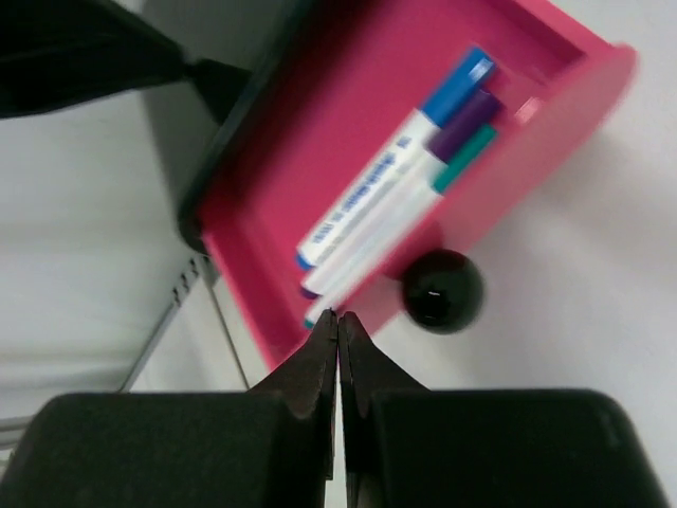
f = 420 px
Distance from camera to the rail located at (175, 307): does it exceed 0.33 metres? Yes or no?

Yes

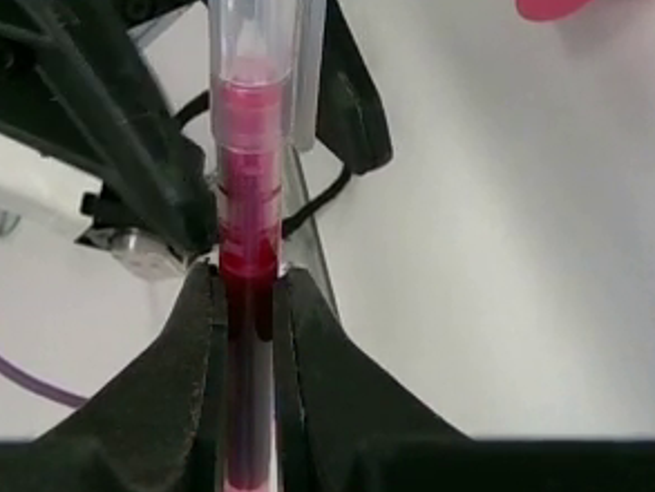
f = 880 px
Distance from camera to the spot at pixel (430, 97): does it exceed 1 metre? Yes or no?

No

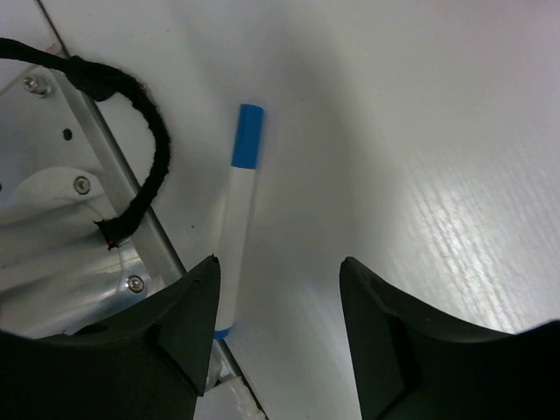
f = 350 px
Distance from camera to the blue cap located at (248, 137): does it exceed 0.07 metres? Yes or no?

Yes

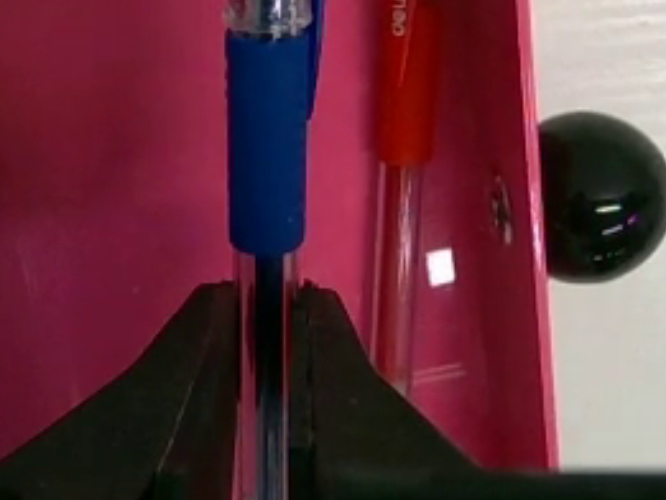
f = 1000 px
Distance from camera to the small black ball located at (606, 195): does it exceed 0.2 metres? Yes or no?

No

